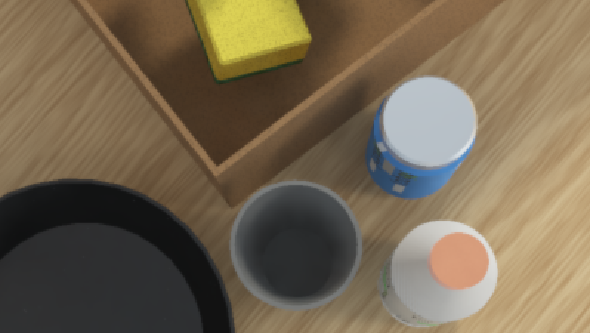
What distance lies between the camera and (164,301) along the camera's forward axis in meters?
0.631

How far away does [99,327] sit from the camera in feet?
2.056

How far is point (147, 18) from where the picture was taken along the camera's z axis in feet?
2.233

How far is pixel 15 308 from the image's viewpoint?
630 millimetres

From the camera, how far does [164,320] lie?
0.627 m

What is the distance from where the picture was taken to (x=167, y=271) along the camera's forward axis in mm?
635

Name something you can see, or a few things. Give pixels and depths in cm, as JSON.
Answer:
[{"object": "jar", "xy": [420, 136], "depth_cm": 54.9}, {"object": "bottle", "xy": [438, 274], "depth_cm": 47.2}, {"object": "cup", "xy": [296, 244], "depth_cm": 63.9}]

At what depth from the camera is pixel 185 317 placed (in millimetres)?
628

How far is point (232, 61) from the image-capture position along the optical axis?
22.98 inches
